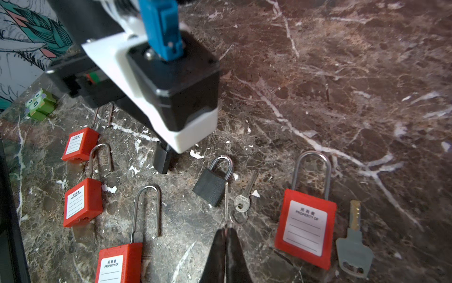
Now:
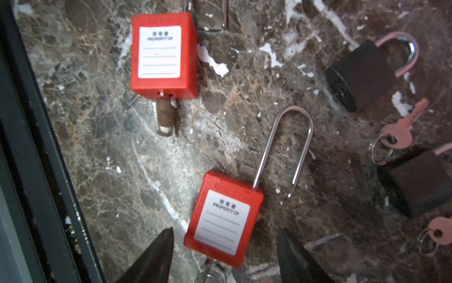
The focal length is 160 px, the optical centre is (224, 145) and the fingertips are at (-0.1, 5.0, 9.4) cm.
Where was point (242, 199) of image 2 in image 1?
[118, 253]
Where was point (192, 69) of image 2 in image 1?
[96, 199]
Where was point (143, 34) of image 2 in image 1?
[69, 198]
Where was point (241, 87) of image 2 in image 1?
[124, 192]
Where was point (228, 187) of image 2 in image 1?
[111, 251]
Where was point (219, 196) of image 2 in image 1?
[107, 259]
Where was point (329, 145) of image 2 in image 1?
[171, 194]
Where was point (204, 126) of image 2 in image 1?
[109, 224]
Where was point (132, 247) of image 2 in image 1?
out of view
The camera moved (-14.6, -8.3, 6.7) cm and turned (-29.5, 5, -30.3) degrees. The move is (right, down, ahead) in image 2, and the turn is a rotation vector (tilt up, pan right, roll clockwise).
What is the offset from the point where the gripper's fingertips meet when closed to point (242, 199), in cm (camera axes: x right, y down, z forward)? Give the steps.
In image 1: (118, 253)
Lens distortion: small
Corrected for the turn = (118, 253) rotated by (29.5, -5, 30.3) degrees = (91, 99)
Parallax in x = 91 - 242 = -151 px
Pixels from centre = 91 - 224 = -133 px
Depth = (focal length · move right - pixels from centre · move ahead) / parallax = (160 · (-14.6) - (-133) · 6.7) / (-151) = (-2336 - (-891.1)) / (-151) = -1444.9 / (-151) = 9.6 cm
Right of the camera ≈ 1.1 cm
Down from the camera ≈ 3.0 cm
From the fingertips = (right, down, depth) - fingertips = (1.1, 3.0, 9.6) - (-0.1, 5.0, 9.4) = (1.2, -2.0, 0.2) cm
Would closing now pinch that exact spot? maybe
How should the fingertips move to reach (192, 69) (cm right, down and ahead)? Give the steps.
In image 1: (96, 199)
Lens distortion: small
Corrected for the turn = (96, 199) rotated by (29.5, -5, 30.3) degrees = (72, 31)
Parallax in x = 72 - 192 = -120 px
Pixels from centre = 72 - 224 = -152 px
Depth = (focal length · move right - pixels from centre · move ahead) / parallax = (160 · (-14.6) - (-152) · 6.7) / (-120) = (-2336 - (-1018.4)) / (-120) = -1317.6 / (-120) = 11.0 cm
Right of the camera ≈ -2.2 cm
Down from the camera ≈ -4.9 cm
From the fingertips = (right, down, depth) - fingertips = (-2.2, -4.9, 11.0) - (-0.1, 5.0, 9.4) = (-2.1, -9.9, 1.6) cm
Would closing now pinch that exact spot? no
